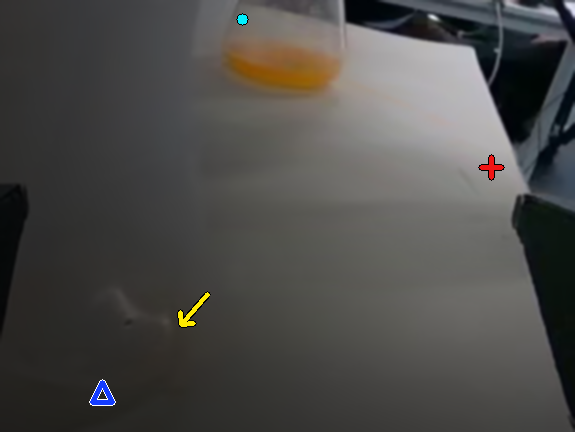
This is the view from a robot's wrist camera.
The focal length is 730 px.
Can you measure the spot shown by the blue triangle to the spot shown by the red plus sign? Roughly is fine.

About 34 centimeters apart.

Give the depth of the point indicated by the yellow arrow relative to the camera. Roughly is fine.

Around 26 centimeters.

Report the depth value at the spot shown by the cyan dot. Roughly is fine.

Maybe 51 centimeters.

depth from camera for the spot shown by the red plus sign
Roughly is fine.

Its depth is about 50 centimeters.

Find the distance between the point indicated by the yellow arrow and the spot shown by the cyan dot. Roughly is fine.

Close to 30 centimeters.

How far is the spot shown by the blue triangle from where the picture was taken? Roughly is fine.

The spot shown by the blue triangle sits about 23 centimeters away.

